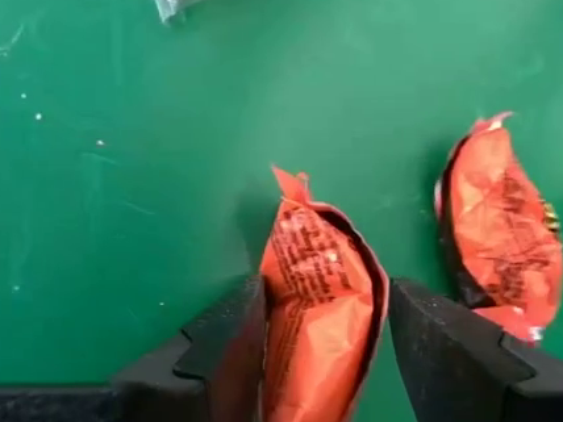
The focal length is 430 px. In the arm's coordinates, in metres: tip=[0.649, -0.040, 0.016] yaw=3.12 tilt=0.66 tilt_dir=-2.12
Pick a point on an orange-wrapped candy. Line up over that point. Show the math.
Orange-wrapped candy: at (317, 296)
Going straight down, the gripper lands at: (328, 295)
Error right in the picture ≈ -0.009 m
Error up in the picture ≈ -0.001 m
Picture right, in the arm's axes = (cos(yaw), sin(yaw)) = (cos(3.12), sin(3.12)) = (-1.000, 0.022)
Picture up, in the arm's axes = (-sin(yaw), cos(yaw)) = (-0.022, -1.000)
Move = error right × picture right + error up × picture up = -0.009 × (-1.000, 0.022) + (-0.001) × (-0.022, -1.000) = (0.009, 0.001) m
New position = tip + move = (0.649, -0.040) + (0.009, 0.001) = (0.658, -0.039) m
Distance to move = √(0.009² + 0.001²) = 0.009 m
Lined up before the move (within 0.02 m)? 0.009 < 0.02, so yes
